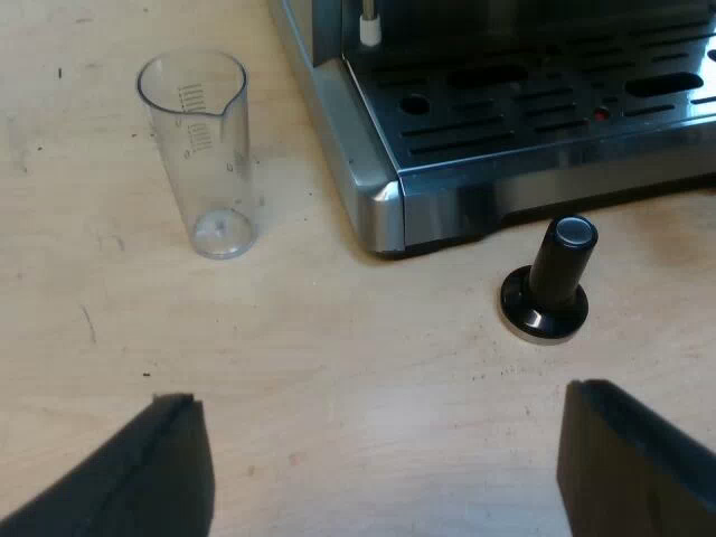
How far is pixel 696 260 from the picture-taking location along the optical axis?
425mm

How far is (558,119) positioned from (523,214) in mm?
63

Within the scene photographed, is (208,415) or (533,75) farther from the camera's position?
(533,75)

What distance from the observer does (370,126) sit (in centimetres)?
40.0

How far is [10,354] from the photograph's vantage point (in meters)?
0.358

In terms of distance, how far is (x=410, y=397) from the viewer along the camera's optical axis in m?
0.356

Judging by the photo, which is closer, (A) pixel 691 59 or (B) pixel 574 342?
(B) pixel 574 342

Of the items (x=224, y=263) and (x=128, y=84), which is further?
(x=128, y=84)

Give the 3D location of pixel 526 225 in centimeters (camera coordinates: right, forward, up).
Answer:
(10.2, 43.4, 3.8)

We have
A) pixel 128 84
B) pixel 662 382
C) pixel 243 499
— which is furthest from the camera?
pixel 128 84

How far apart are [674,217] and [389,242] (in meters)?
0.197

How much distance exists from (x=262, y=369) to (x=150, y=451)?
0.271 metres

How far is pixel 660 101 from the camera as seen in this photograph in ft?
1.402

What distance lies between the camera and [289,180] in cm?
44.7

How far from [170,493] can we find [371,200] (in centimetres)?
28.6

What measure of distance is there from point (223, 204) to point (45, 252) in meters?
0.116

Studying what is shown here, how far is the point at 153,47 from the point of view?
52.3 centimetres

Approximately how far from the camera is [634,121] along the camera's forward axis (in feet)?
1.357

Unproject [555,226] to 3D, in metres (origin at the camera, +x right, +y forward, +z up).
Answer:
(0.095, 0.343, 0.030)

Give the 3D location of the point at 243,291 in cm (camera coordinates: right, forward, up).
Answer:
(-7.1, 39.1, -0.3)

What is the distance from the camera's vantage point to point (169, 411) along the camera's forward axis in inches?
4.13

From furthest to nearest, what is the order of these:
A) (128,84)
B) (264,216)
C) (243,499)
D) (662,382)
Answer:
(128,84)
(264,216)
(662,382)
(243,499)

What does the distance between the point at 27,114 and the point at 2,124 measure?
1.7cm
